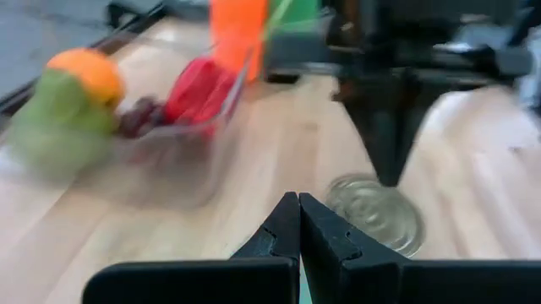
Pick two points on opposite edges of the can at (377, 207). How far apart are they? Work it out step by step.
Real size ~ 10.2 cm
Edge pixels: (334, 180), (422, 237)
Apparent size = sqrt((422 - 334)**2 + (237 - 180)**2) = 105 px
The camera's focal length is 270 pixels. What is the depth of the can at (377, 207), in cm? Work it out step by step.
Depth = focal length * real size / apparent size = 270 * 10.2 / 105 = 26.2 cm
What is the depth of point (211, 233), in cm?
23.9
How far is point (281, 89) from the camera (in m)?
0.430
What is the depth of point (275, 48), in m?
0.164
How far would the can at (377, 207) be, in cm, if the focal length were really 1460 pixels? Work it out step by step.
Depth = focal length * real size / apparent size = 1460 * 10.2 / 105 = 141.8 cm
